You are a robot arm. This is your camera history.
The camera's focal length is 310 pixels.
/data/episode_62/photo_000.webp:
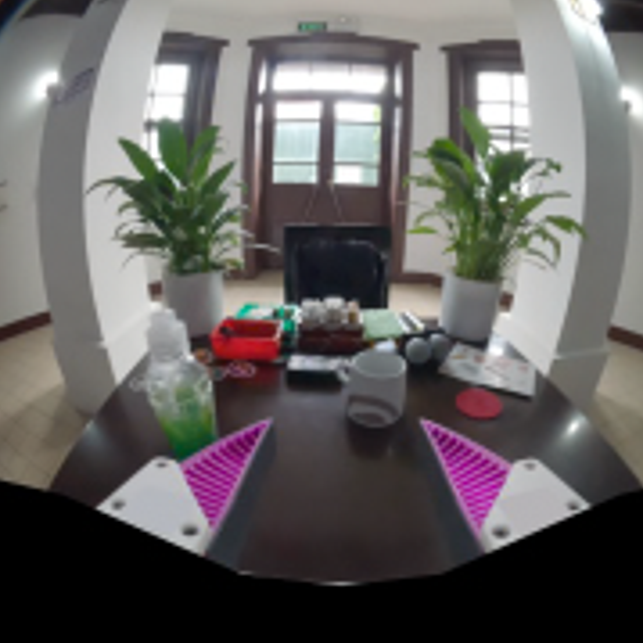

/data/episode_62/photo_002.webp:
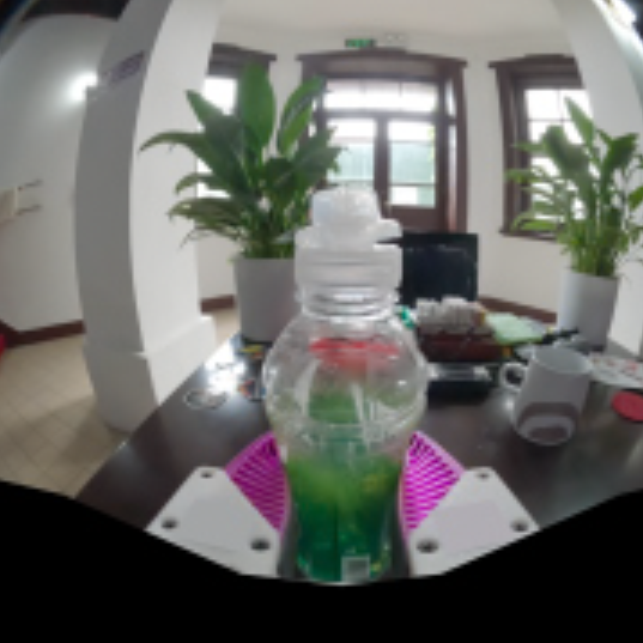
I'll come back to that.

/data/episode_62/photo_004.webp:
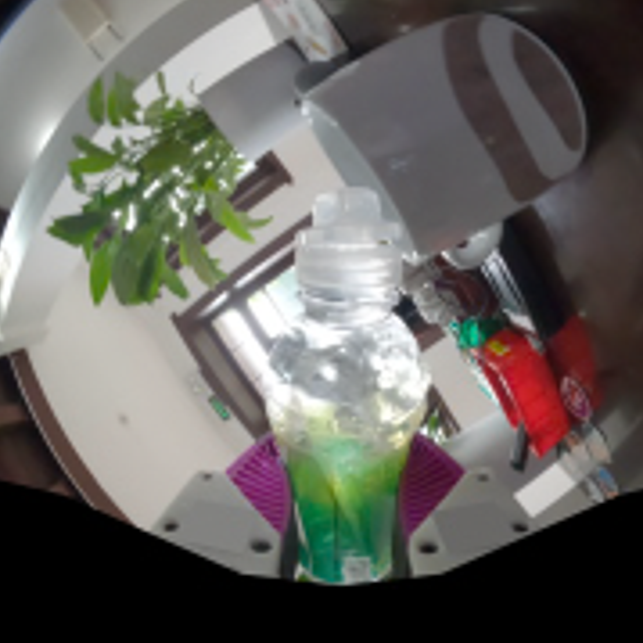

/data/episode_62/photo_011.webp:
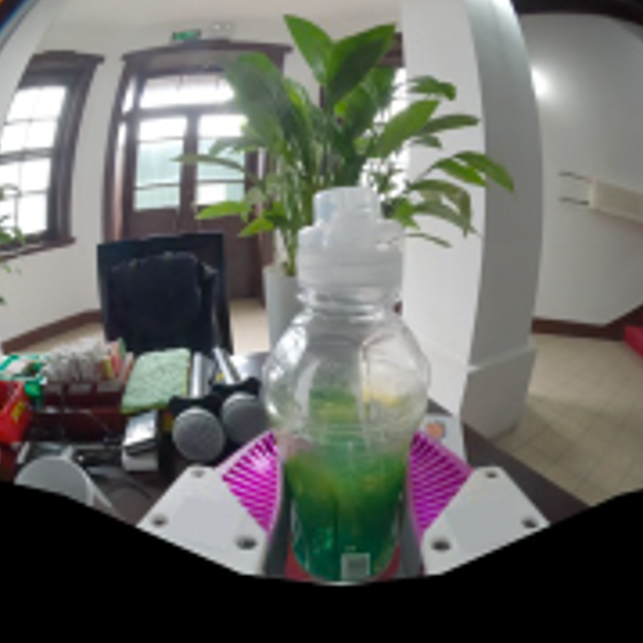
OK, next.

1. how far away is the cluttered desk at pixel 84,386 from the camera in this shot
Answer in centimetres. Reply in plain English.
That's 31.1 cm.
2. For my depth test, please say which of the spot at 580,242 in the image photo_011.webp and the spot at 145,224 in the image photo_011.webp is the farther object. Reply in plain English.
The spot at 145,224 in the image photo_011.webp.
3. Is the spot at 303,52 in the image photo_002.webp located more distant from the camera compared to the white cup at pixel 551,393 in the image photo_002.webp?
Yes.
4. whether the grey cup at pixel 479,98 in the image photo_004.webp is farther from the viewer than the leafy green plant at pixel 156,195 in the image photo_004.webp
No.
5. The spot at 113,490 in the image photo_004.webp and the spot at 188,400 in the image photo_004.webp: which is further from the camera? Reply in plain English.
The spot at 188,400 in the image photo_004.webp, I'd say.
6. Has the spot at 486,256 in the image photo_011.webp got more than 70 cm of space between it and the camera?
Yes.
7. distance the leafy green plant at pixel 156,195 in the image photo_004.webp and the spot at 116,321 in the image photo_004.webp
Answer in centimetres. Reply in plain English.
That's roughly 329.6 cm.
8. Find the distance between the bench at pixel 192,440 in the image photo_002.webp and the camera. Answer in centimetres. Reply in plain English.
31.2 cm or so.
